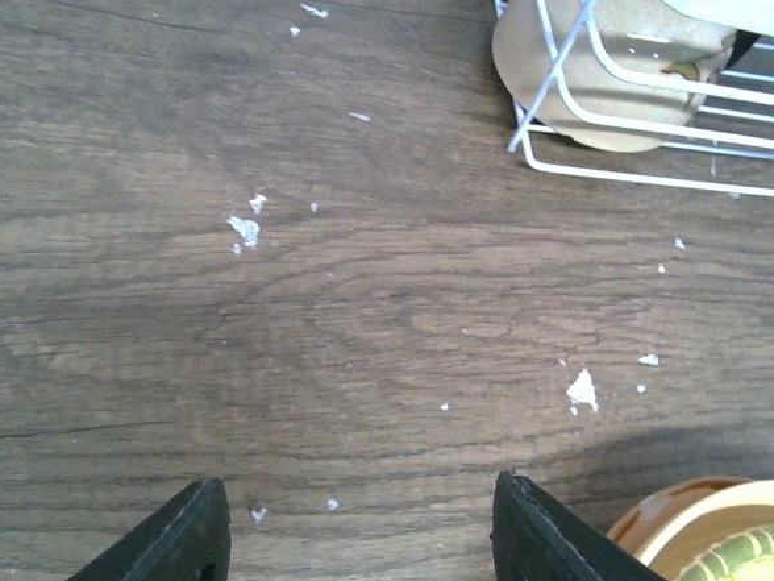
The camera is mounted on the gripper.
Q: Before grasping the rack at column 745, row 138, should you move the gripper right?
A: Yes
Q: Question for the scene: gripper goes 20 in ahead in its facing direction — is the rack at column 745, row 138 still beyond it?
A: No
